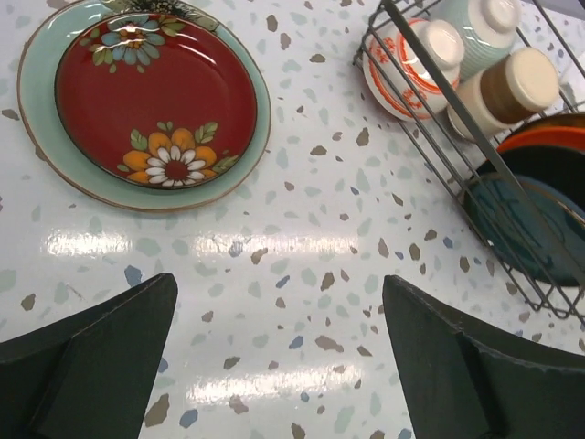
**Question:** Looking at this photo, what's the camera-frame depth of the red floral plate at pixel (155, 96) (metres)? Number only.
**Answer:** 0.307

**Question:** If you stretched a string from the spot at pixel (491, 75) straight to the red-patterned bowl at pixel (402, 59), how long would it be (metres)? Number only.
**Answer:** 0.096

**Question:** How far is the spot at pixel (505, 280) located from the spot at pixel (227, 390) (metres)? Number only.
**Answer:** 0.348

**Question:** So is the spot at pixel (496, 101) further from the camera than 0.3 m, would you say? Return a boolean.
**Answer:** True

